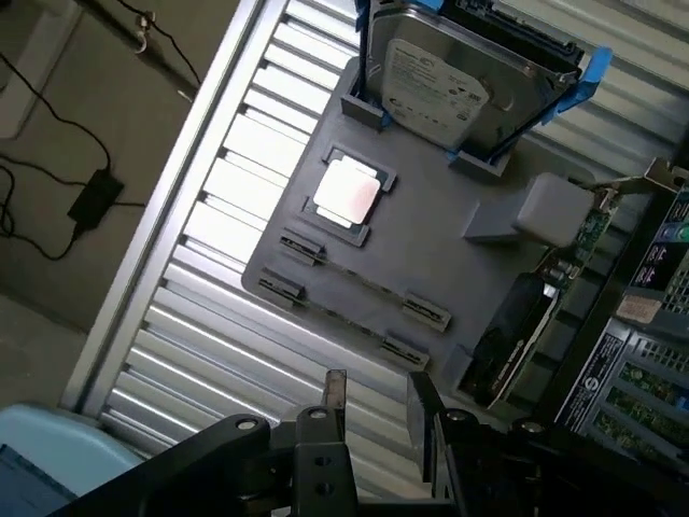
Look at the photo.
Q1. Sweeping your eyes across this photo in one direction, from which side, left or right, should you start so that the square silver processor chip located at (346,194) is seen before the silver hard drive?
A1. left

Q2. If this image were mirrored top-to-bottom, would the square silver processor chip located at (346,194) then be to the left or right of the silver hard drive?
A2. left

Q3. Sweeping a ruler's edge bottom-to-top across the picture, which object does it meet first, the silver hard drive or the square silver processor chip located at (346,194)?
A3. the square silver processor chip

